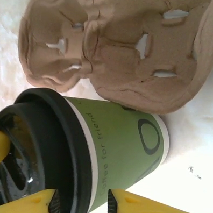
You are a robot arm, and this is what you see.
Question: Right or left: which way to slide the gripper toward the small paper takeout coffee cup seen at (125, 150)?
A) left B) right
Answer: B

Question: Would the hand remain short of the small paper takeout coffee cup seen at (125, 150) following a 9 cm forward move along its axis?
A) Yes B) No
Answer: B

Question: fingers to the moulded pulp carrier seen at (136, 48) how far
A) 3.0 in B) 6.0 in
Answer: B

